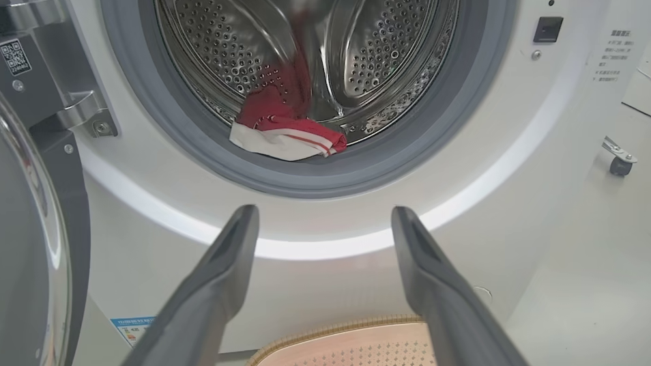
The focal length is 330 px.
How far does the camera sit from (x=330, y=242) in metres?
0.373

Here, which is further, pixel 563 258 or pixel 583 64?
pixel 563 258

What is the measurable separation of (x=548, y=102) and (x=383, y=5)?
0.336 m

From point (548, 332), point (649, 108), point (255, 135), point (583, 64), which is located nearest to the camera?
point (583, 64)

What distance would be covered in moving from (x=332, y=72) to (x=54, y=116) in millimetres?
449

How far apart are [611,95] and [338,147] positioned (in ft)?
0.857

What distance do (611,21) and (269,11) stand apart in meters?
0.480

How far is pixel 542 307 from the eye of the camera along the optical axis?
558 mm

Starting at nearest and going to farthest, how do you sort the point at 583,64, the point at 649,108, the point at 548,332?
the point at 583,64 < the point at 548,332 < the point at 649,108

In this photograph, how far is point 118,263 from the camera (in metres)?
0.350

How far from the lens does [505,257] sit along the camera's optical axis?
0.405 meters

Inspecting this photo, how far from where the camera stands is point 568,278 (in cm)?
60.6

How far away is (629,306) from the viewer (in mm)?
553

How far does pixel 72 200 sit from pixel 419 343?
390mm

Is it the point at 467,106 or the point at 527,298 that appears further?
the point at 527,298

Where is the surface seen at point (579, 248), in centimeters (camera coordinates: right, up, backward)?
(52.6, -13.6, -66.8)

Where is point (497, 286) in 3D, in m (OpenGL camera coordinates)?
(0.231, -0.140, -0.441)

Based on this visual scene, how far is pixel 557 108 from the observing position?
0.962 ft

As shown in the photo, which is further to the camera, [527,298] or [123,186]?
[527,298]

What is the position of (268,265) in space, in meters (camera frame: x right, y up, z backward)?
(-0.064, -0.092, -0.368)

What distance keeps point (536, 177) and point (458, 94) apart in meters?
0.131

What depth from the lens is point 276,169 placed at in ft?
1.084

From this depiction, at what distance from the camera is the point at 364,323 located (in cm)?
38.5
